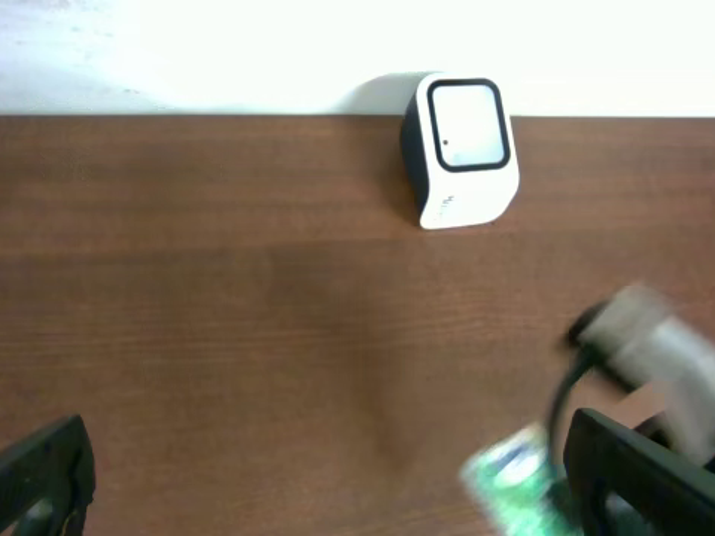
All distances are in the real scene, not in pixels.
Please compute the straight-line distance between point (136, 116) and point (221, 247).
0.171m
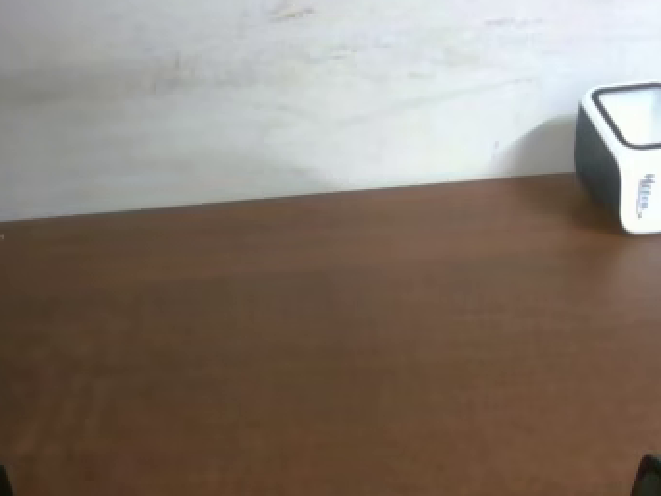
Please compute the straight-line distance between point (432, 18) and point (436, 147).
0.121m
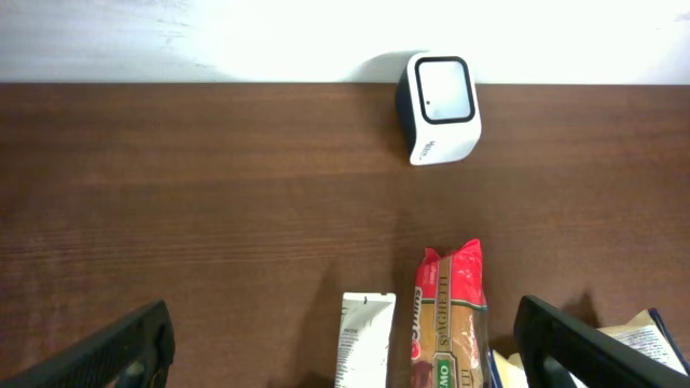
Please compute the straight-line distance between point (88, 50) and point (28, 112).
0.108m
